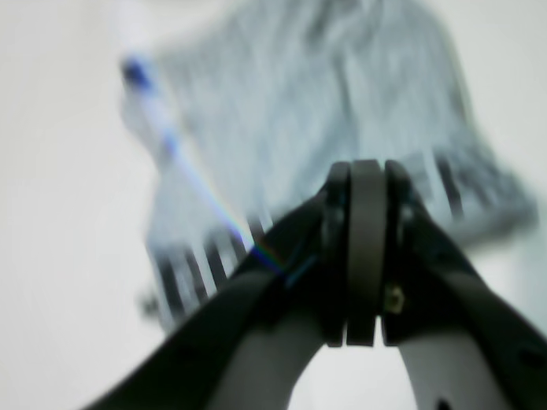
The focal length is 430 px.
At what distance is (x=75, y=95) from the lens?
15.33 inches

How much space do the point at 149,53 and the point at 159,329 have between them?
238mm

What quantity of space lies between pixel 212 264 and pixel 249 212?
0.129 feet

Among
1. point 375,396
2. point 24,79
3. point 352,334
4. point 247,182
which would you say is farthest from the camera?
point 24,79

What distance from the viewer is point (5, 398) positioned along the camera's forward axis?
0.267 m

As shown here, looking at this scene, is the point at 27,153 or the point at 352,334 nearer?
the point at 352,334

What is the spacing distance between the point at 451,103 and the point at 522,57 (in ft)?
0.228

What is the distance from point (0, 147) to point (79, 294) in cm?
16.1

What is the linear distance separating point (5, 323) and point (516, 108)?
1.138 ft

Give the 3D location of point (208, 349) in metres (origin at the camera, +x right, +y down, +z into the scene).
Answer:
(-0.009, 0.021, 0.065)

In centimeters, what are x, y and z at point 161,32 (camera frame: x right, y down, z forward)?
(-9.1, -14.7, 39.8)

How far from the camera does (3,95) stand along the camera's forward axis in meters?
0.410

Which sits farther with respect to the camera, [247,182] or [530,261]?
[247,182]

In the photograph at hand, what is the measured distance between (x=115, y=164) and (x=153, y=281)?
0.101 metres

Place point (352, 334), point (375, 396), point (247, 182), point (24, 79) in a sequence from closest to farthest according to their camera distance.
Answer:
point (352, 334) < point (375, 396) < point (247, 182) < point (24, 79)

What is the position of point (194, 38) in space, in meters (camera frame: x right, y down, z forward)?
(-0.063, -0.138, 0.382)

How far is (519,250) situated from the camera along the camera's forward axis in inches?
8.53

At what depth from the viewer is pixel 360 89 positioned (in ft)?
0.997

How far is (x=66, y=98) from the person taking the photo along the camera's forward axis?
1.283 feet

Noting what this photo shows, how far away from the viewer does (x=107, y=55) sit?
1.324 feet

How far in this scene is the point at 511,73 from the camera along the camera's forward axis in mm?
277

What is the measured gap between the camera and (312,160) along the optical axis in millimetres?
286

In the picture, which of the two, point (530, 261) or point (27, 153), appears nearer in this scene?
point (530, 261)
